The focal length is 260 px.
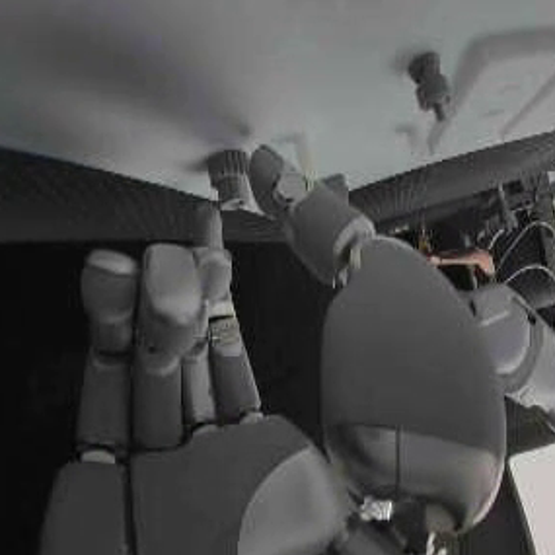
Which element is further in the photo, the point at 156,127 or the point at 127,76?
the point at 156,127

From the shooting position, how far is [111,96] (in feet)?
0.21

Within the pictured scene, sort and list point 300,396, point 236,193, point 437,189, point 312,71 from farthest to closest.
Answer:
1. point 300,396
2. point 437,189
3. point 236,193
4. point 312,71

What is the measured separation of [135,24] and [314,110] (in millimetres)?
80

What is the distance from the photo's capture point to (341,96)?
0.10m

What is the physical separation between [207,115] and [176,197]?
0.09m

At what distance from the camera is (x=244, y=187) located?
12.6cm

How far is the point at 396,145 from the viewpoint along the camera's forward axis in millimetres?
163

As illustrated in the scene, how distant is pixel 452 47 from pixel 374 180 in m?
0.17

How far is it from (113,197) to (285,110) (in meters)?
0.11

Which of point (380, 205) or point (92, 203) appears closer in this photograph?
point (92, 203)

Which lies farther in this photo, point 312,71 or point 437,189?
point 437,189

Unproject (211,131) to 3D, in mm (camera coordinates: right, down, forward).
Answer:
(-28, -50, 103)

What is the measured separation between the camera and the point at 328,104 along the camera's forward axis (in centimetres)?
10.4

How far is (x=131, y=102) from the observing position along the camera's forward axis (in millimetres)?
70

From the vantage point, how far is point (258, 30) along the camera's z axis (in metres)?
0.06

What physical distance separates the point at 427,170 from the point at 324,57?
0.793 ft

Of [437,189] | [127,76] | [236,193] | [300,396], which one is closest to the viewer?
[127,76]

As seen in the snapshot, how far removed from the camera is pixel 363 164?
7.47 inches

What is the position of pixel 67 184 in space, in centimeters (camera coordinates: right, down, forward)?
(-10.6, -3.8, 10.2)

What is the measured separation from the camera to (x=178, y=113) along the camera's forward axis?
8.5 cm

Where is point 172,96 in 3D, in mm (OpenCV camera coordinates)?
(-35, -49, 75)

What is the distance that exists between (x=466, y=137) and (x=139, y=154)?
213 mm
